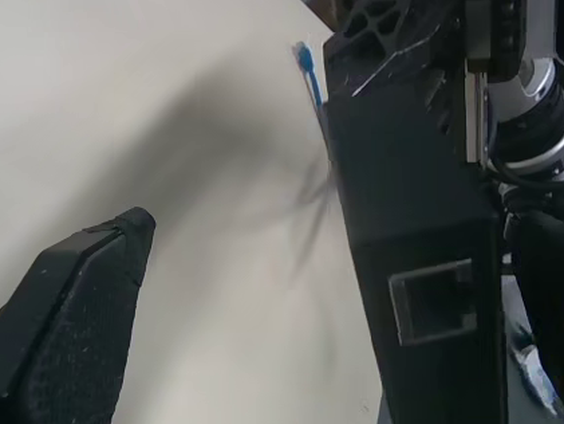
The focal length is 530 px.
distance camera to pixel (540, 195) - 31.1 centimeters
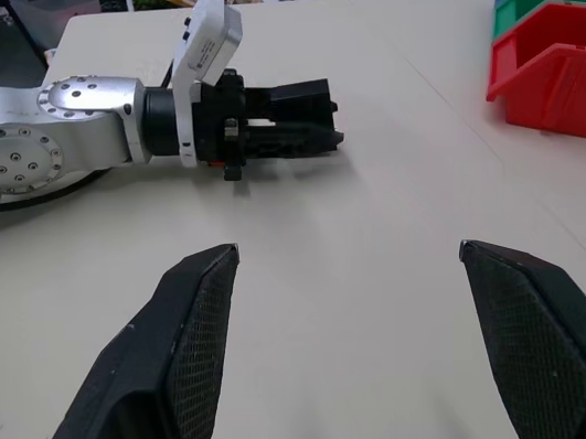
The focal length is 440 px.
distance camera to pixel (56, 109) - 28.6 centimeters
